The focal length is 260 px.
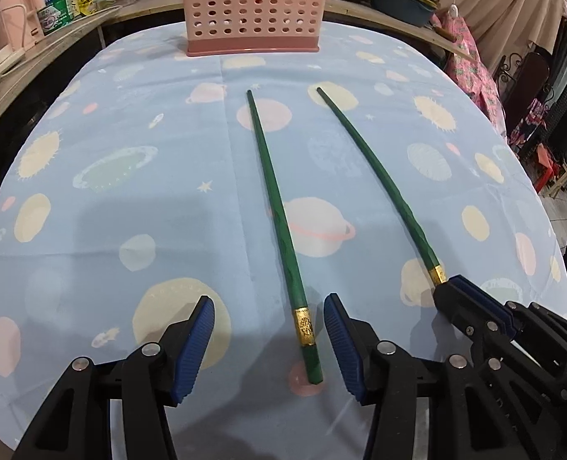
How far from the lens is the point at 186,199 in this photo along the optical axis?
6.01 inches

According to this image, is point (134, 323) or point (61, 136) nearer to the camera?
point (134, 323)

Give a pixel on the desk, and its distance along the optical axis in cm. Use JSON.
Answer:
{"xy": [101, 221], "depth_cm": 13.8}

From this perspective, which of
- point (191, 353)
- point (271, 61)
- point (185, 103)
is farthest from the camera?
point (271, 61)

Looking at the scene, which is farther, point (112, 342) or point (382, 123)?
point (382, 123)

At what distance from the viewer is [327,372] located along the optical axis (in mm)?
113

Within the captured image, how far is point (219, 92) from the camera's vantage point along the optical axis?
0.215m

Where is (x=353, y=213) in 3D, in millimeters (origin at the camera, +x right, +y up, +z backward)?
(46, 11, -162)

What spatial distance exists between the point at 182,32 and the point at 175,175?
1.197 ft

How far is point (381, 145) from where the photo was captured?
200 mm

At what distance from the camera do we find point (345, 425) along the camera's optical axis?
0.099 m

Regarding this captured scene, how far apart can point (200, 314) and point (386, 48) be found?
52.0 centimetres

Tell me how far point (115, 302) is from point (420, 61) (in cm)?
57.3

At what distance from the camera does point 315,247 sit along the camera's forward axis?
146 millimetres

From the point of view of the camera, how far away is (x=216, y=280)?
0.131 m

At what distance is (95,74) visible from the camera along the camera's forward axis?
0.794 feet

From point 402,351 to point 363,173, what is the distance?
0.137 meters

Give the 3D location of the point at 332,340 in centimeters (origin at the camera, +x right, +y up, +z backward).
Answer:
(2.2, -4.9, -10.4)
